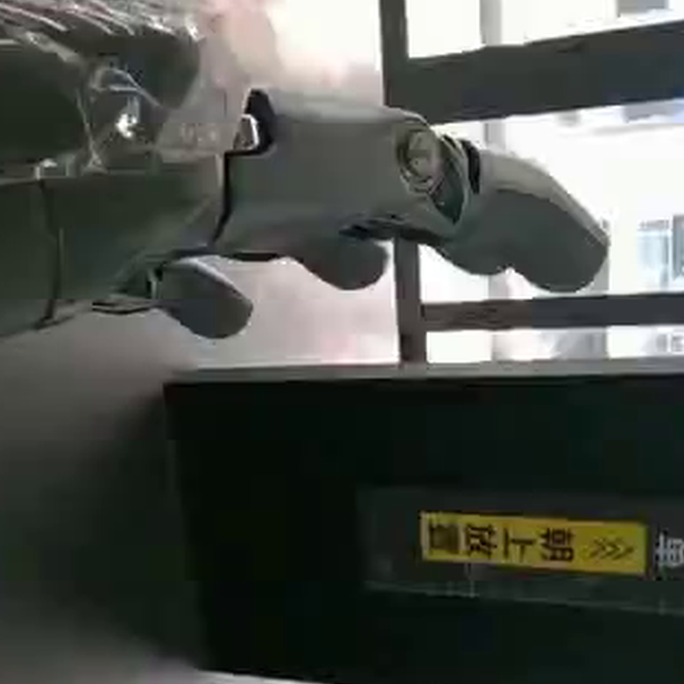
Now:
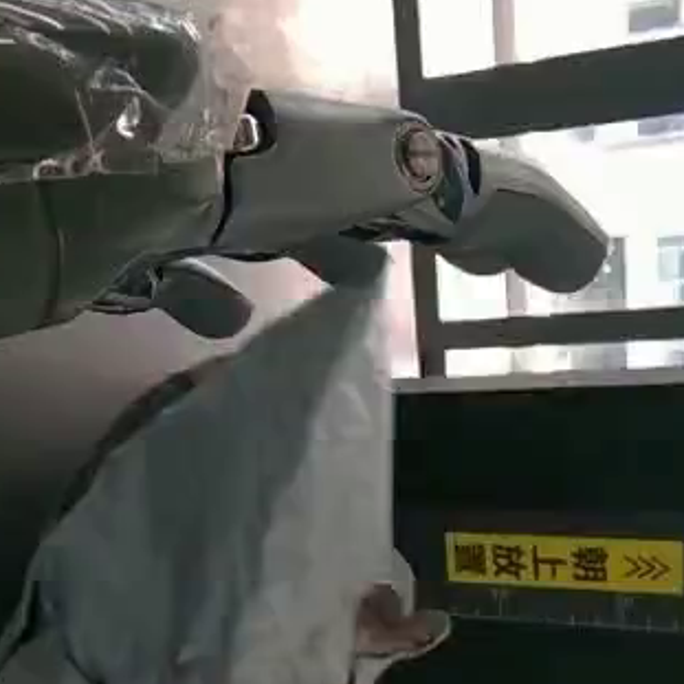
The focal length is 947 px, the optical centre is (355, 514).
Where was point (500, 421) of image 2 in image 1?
[475, 406]
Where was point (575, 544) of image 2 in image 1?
[543, 525]
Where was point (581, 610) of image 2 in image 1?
[547, 588]
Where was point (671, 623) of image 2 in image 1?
[631, 601]
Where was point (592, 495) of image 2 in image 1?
[561, 479]
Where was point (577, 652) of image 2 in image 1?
[544, 628]
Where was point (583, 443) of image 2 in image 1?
[554, 429]
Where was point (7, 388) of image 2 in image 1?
[1, 367]
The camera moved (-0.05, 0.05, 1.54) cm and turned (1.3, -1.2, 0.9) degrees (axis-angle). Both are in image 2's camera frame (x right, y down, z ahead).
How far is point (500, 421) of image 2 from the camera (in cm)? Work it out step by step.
In image 1: (475, 406)
Lens distortion: small
Corrected for the turn = (475, 406) rotated by (-1.3, 1.2, -0.9) degrees = (493, 425)
Disparity in x = 493 - 500 = -7 px, too small to triangulate
Estimated depth ≈ 35.7 cm
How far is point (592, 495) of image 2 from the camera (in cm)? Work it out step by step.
In image 1: (561, 479)
Lens distortion: small
Corrected for the turn = (561, 479) rotated by (-1.3, 1.2, -0.9) degrees = (581, 497)
Disparity in x = 581 - 592 = -11 px
Pixels from centre = 581 - 355 = 226 px
Depth = (focal length * move right - pixels from centre * move ahead) / disparity = (947 * (-0.05) - 226 * 1.54) / (-11) = (-47.35 - 348.04) / (-11) = -395.39 / (-11) = 35.9 cm
